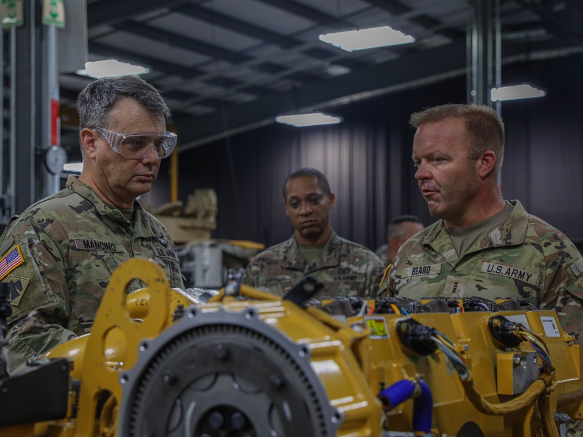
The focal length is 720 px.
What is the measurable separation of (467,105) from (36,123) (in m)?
3.08

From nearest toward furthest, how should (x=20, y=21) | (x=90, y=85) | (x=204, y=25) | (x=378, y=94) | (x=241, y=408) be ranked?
(x=241, y=408), (x=90, y=85), (x=20, y=21), (x=204, y=25), (x=378, y=94)

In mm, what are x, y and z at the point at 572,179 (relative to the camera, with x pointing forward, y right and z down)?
(11823, 4627, -636)

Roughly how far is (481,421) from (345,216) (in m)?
13.8

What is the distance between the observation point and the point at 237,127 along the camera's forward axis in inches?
553

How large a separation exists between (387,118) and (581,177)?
4.07 m

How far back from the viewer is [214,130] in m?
14.4

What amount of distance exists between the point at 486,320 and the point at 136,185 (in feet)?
3.67

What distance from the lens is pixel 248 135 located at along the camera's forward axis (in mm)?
16529

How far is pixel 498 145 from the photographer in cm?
236

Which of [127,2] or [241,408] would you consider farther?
[127,2]

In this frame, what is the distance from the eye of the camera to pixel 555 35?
35.4 ft

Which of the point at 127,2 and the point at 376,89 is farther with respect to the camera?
the point at 376,89

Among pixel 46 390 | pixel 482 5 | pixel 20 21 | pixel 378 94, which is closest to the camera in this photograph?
pixel 46 390

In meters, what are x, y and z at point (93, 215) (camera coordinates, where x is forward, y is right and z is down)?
(2.13, -0.59, -0.01)

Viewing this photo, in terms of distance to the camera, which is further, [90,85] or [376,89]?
[376,89]

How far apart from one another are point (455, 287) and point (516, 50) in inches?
391

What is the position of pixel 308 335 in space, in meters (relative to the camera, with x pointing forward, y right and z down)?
(1.06, 0.03, 0.17)

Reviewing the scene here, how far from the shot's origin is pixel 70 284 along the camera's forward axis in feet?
6.50

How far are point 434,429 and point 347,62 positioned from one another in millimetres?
11982

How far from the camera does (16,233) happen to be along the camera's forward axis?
6.35 ft

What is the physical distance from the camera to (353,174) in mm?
15058

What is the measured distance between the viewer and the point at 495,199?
236 cm
